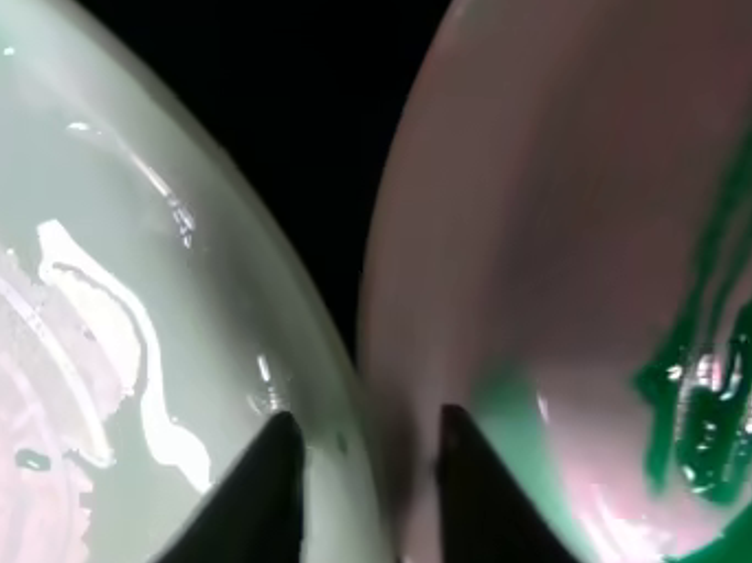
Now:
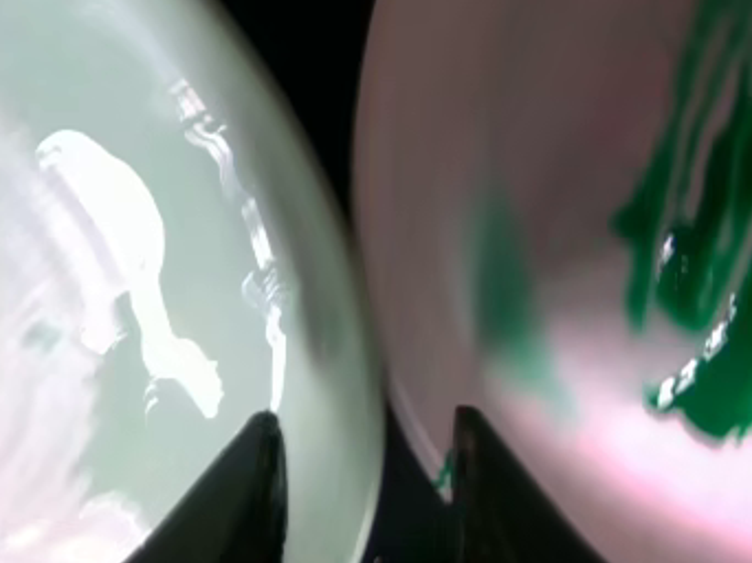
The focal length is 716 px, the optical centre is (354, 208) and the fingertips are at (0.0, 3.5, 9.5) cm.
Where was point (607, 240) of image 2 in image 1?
[627, 396]
